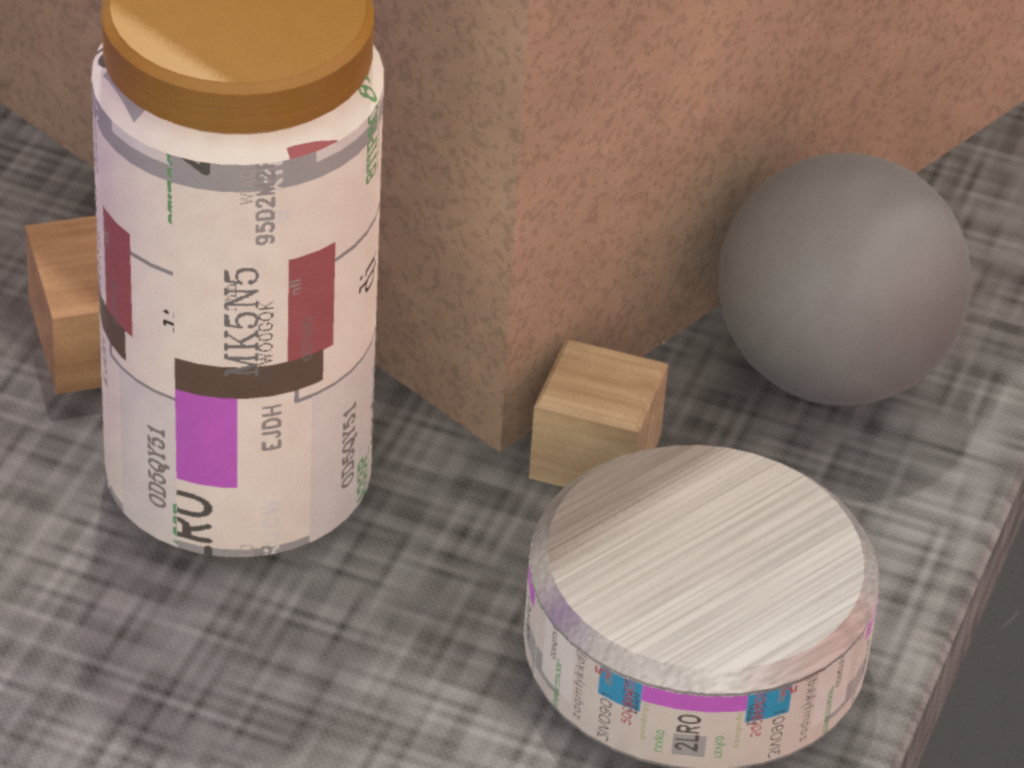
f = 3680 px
- camera to the jar seen at (x=237, y=265) distance pls
I need it in cm. Leave out the unit.
= 85.8
- the camera and the can seen at (x=700, y=607) more than 200 cm apart?
= No
- how far is the can seen at (x=700, y=607) from the cube seen at (x=595, y=411) in real life
I need it in cm. Leave out the unit.
= 7.9
- If I'm looking through this camera, how far away is the ball seen at (x=844, y=279) in cm? Leave out the unit.
= 93.8
